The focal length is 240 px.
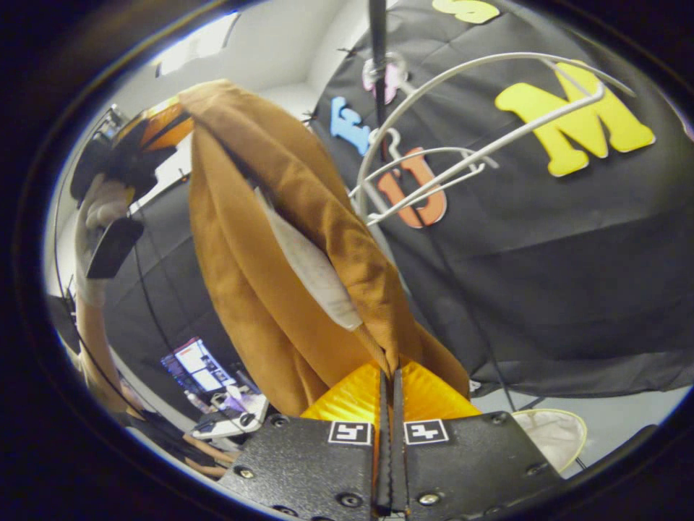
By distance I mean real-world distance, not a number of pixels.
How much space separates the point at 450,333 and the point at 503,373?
0.35 m

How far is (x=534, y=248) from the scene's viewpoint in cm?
47.1

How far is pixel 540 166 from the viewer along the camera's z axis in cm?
36.0

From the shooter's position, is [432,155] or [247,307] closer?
[247,307]

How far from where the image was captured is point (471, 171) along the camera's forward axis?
538 mm

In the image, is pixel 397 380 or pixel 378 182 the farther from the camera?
pixel 378 182

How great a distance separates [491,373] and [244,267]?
118.8 cm

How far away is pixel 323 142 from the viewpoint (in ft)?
3.65

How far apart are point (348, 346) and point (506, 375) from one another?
1.05m

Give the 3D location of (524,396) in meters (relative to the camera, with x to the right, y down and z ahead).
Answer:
(0.731, 0.678, 0.615)

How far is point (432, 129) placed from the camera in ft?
1.89

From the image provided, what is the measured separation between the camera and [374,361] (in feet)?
0.42

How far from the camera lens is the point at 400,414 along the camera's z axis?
0.243 ft

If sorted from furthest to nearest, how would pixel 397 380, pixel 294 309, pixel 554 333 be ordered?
pixel 554 333 > pixel 294 309 > pixel 397 380

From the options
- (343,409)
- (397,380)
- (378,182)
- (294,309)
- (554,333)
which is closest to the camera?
(343,409)

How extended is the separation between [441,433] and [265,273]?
0.12m

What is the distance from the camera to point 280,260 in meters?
0.13

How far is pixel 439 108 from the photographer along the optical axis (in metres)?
0.51

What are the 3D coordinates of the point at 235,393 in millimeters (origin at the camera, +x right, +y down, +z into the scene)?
(-503, 611, 745)

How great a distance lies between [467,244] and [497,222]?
5.95 inches

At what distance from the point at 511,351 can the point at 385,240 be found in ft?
2.63

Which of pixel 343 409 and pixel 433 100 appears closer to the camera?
pixel 343 409

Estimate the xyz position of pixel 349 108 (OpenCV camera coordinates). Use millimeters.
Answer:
(-26, -758, 828)
